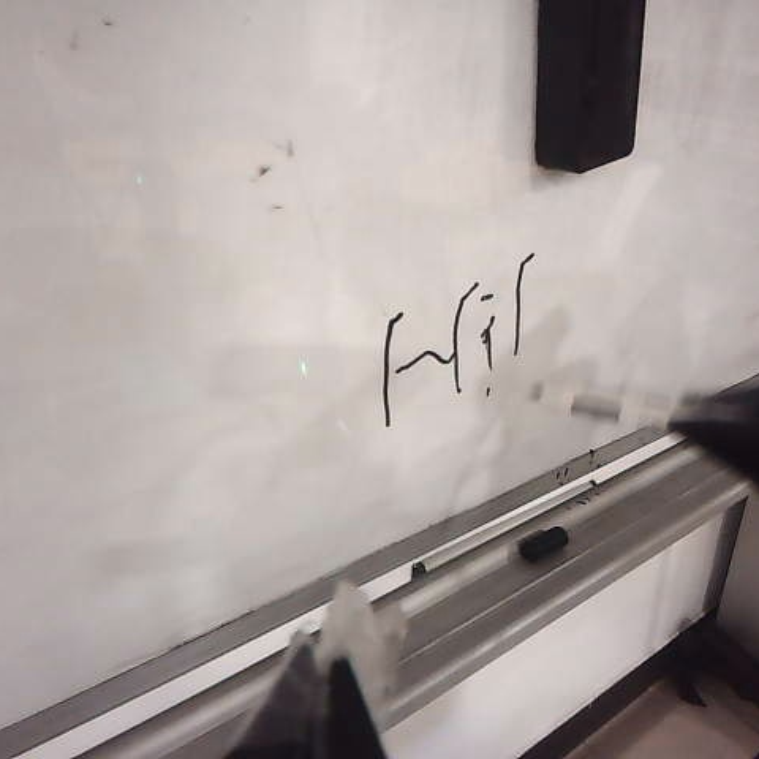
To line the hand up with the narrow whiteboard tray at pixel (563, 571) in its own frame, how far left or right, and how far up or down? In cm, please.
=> Right: 12.7 cm and down: 14.8 cm
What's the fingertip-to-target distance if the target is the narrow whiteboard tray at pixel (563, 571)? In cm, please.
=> 28.8 cm
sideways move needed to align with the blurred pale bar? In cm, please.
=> Right: 13.4 cm
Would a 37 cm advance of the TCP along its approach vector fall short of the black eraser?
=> No
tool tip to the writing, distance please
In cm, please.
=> 21.6 cm
